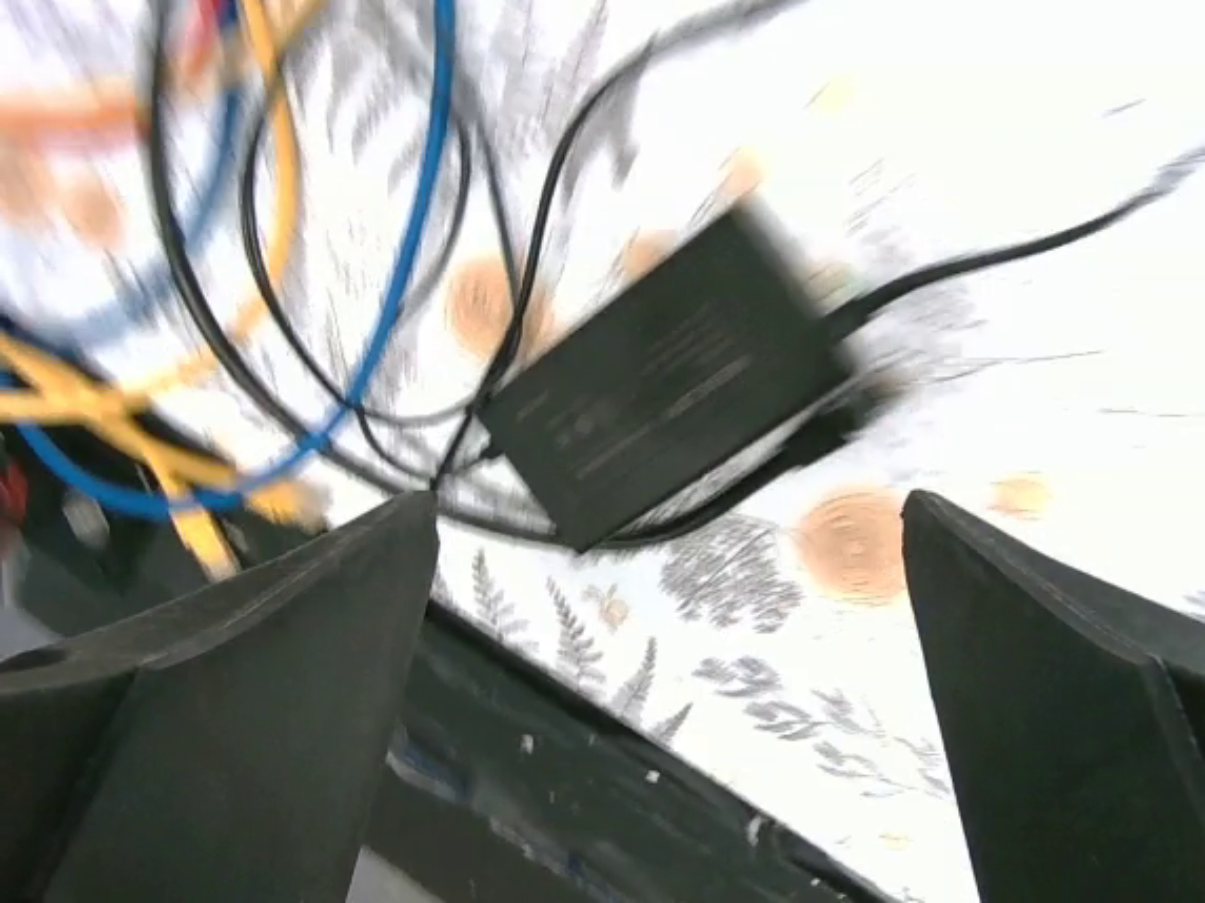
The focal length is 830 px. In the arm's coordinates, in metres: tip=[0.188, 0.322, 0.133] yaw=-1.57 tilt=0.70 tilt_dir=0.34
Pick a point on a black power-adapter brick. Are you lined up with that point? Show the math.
Black power-adapter brick: pixel (664, 377)
Spot straight below the gripper: (761, 404)
Error right in the image ≈ -0.029 m
Error up in the image ≈ 0.007 m
Image right, in the arm's axes = (cos(yaw), sin(yaw)) = (cos(-1.57), sin(-1.57)) = (0.001, -1.000)
Image up, in the arm's axes = (-sin(yaw), cos(yaw)) = (1.000, 0.001)
Move = error right · image right + error up · image up = -0.029 · (0.001, -1.000) + 0.007 · (1.000, 0.001) = (0.007, 0.029) m
New position = tip + move = (0.188, 0.322) + (0.007, 0.029) = (0.195, 0.351) m
Distance to move = √(0.007² + 0.029²) = 0.030 m
Lined up (within 0.02 m)? 0.030 ≥ 0.02, so no
